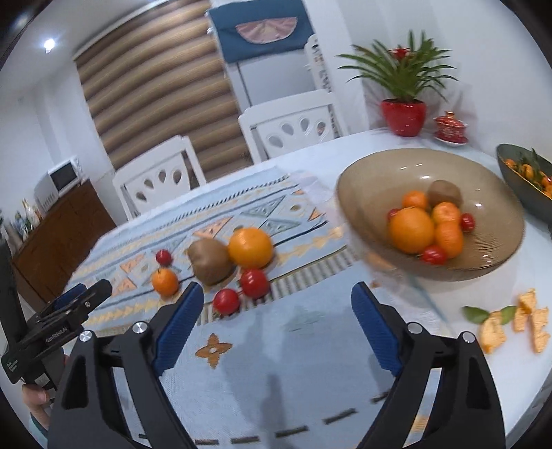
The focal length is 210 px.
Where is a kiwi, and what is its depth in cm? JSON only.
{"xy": [209, 261], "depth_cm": 25.0}
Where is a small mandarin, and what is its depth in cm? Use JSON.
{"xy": [165, 282], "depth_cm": 26.0}
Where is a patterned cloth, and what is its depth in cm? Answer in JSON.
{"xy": [276, 363], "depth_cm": 16.8}
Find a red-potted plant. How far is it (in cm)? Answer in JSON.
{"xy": [404, 116], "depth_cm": 48.4}
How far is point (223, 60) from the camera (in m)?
0.847
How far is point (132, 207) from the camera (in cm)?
72.2
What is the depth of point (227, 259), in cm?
26.5
